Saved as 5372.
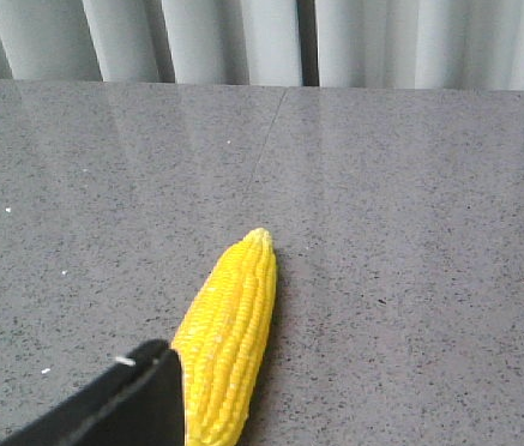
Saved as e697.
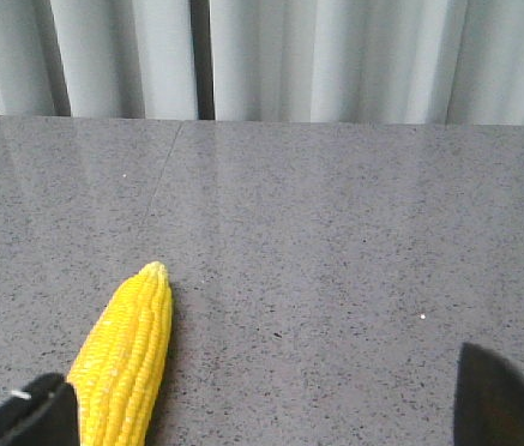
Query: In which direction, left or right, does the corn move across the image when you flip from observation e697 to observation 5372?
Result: right
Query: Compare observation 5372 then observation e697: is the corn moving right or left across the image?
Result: left
